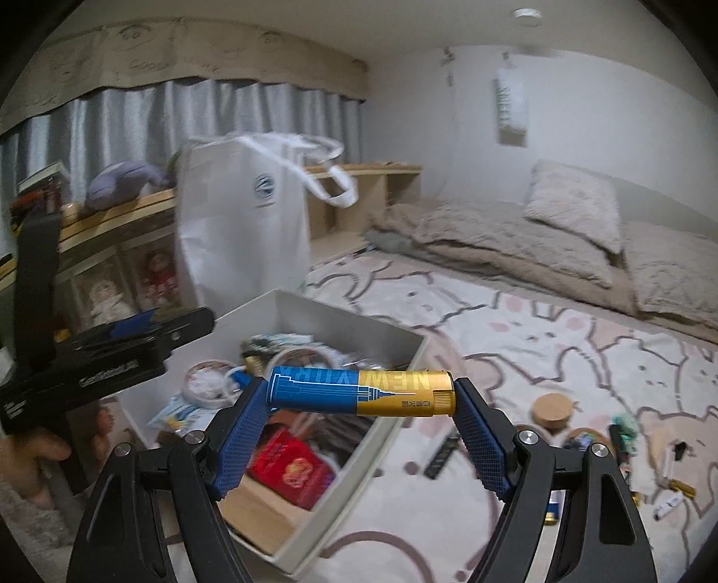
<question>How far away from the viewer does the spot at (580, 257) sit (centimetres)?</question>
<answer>~64.2 centimetres</answer>
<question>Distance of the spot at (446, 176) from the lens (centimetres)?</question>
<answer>~115.1 centimetres</answer>
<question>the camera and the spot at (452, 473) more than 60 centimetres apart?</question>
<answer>No</answer>
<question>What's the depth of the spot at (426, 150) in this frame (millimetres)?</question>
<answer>~1146 millimetres</answer>
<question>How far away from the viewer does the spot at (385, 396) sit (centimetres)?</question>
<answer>~10.5 centimetres</answer>
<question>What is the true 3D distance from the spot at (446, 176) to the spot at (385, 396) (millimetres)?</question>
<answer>~1293 millimetres</answer>
